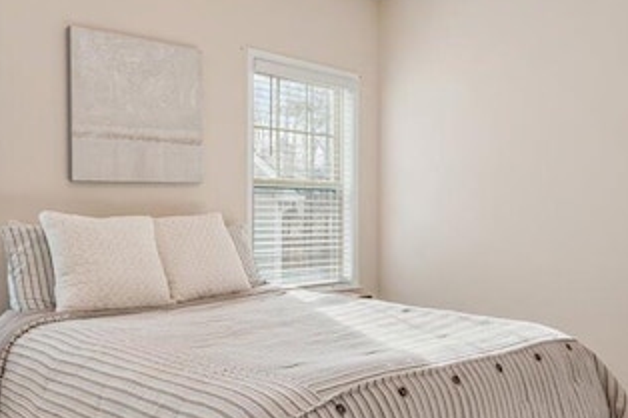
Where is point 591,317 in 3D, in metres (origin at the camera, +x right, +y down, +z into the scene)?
(1.58, 0.62, 3.59)

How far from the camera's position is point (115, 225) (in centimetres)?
288

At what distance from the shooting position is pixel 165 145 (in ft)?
11.5

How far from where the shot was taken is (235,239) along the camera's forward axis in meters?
3.48

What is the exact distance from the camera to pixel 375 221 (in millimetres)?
4770

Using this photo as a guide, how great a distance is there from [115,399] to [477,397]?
39.4 inches

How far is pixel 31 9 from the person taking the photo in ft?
9.92

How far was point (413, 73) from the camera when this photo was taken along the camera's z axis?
178 inches

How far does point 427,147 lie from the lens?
4.43 meters

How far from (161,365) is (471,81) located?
3.07 meters

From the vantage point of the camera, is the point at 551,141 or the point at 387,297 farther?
the point at 387,297

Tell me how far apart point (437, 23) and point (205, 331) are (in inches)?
117

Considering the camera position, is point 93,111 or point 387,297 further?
point 387,297

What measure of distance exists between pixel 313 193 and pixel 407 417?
9.54 feet

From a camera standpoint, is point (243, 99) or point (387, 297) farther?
point (387, 297)

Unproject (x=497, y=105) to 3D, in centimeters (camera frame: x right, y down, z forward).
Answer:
(117, -66, 402)

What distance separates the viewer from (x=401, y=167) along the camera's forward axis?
4616mm

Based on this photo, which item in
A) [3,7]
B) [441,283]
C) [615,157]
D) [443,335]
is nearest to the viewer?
[443,335]

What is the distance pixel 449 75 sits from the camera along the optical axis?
169 inches

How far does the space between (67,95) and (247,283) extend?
50.9 inches

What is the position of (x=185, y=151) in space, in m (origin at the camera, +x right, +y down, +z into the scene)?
(-0.73, -0.33, 3.58)

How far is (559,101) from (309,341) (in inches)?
97.0

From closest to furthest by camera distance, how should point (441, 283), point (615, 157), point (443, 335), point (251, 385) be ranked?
point (251, 385)
point (443, 335)
point (615, 157)
point (441, 283)
